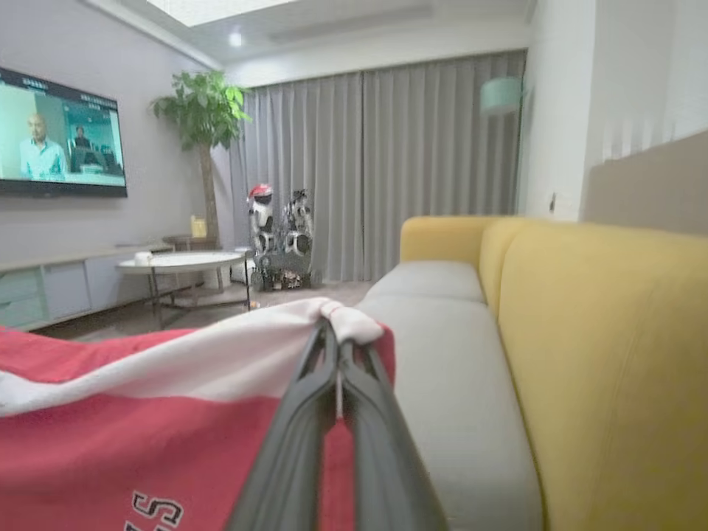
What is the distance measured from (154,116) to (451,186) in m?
2.72

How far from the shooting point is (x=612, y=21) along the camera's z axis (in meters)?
1.47

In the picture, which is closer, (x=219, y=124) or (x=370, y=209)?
(x=219, y=124)

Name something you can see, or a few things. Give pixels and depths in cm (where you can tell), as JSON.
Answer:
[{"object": "garment", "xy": [85, 428]}, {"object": "yellow backrest", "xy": [639, 354], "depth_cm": 40.0}]

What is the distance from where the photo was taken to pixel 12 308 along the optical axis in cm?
178.4

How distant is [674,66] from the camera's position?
4.627 ft

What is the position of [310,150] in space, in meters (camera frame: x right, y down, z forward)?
(-0.466, -1.203, 3.929)

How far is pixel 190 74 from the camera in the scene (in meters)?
3.51

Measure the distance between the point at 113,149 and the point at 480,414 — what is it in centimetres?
305.8

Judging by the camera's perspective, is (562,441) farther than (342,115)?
No

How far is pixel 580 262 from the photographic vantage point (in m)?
0.61

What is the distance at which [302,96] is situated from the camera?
386.5 cm

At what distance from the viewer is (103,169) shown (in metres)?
2.59

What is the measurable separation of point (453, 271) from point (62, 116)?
270.4 centimetres

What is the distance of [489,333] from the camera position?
1168 mm

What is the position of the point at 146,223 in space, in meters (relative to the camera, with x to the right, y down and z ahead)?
(-1.754, -0.359, 3.021)

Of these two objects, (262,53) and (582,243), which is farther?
(262,53)

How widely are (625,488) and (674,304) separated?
22.3 centimetres
